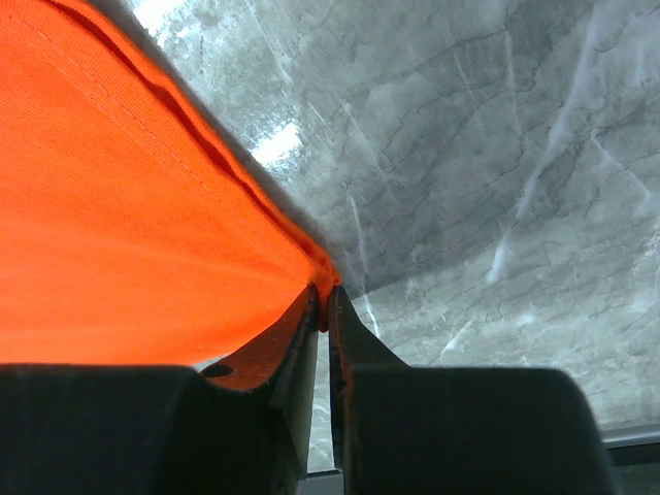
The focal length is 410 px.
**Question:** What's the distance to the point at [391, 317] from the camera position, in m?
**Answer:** Maybe 0.157 meters.

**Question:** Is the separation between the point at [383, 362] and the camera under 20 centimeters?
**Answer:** Yes.

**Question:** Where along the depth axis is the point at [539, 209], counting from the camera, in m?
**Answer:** About 0.115 meters from the camera.

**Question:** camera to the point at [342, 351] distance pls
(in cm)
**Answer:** The camera is 8.7 centimeters from the point at [342, 351].

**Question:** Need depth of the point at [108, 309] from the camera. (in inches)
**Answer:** 6.7 inches from the camera.

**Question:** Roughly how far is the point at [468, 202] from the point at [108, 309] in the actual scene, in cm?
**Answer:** Somewhere around 15.0 centimeters.

